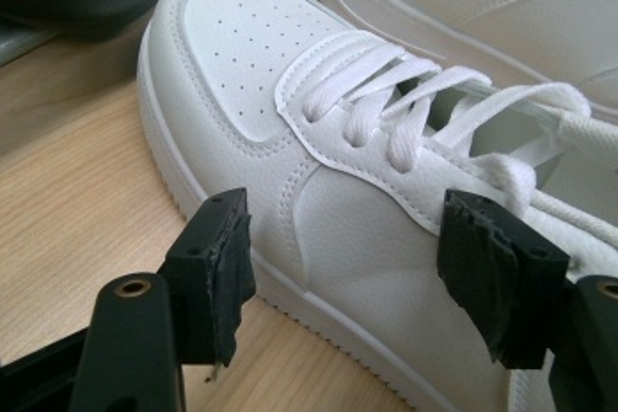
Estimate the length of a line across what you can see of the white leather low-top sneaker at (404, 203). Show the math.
Physical span ~ 10.8 cm
Opposite edges: (354, 356), (449, 69)
Span in the image = sqrt((449 - 354)**2 + (356 - 69)**2) = 302 px
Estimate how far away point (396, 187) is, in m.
0.111
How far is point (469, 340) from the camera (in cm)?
9.7
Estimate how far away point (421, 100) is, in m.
0.119
